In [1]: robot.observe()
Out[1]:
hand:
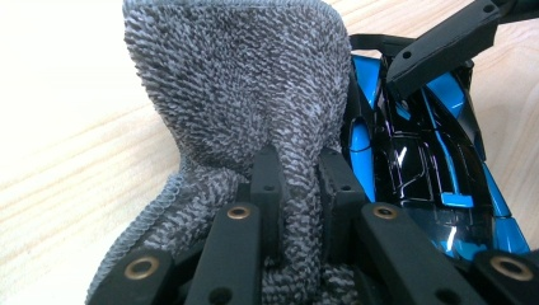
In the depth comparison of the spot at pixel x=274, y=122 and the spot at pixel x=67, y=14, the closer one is the spot at pixel x=274, y=122.
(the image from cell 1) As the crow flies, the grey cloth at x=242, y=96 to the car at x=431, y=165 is 7.7 centimeters.
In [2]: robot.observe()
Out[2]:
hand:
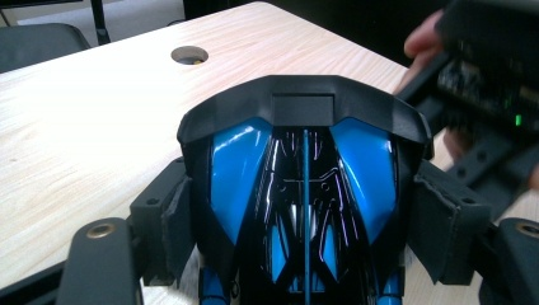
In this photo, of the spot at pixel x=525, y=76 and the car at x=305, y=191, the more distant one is the spot at pixel x=525, y=76.
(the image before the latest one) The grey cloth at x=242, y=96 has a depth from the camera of 8.6 centimeters.
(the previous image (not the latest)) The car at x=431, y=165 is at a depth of 10.5 centimeters.
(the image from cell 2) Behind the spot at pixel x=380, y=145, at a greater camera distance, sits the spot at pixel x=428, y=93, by 6.7 centimeters.
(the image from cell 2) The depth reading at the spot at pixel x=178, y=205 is 7.1 centimeters.
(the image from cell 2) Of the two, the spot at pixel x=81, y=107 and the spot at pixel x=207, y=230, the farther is the spot at pixel x=81, y=107.
